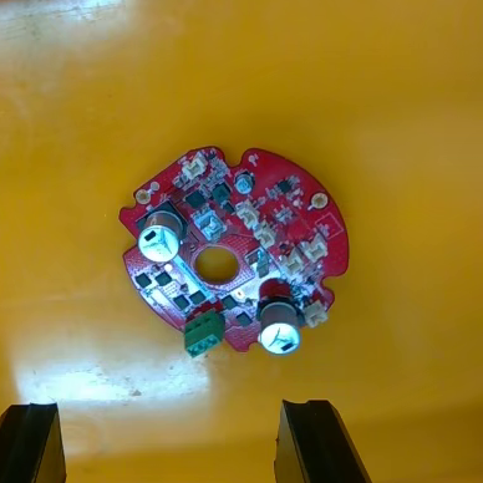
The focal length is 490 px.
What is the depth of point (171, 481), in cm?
24.5
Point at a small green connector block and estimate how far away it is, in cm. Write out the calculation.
Position in the image: (203, 332)
Edges: (184, 344), (223, 320)
Apparent size = sqrt((223 - 184)**2 + (344 - 320)**2) = 46 px
Physical size ~ 2.0 cm
Distance from the camera = focal length * physical size / apparent size = 490 * 2.0 / 46 = 21.3 cm
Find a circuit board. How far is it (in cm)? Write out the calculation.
Position in the image: (278, 225)
Edges: (132, 281), (337, 208)
Apparent size = sqrt((337 - 132)**2 + (281 - 208)**2) = 218 px
Physical size ~ 9.0 cm
Distance from the camera = focal length * physical size / apparent size = 490 * 9.0 / 218 = 20.2 cm
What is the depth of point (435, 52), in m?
0.186
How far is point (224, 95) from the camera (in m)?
0.191
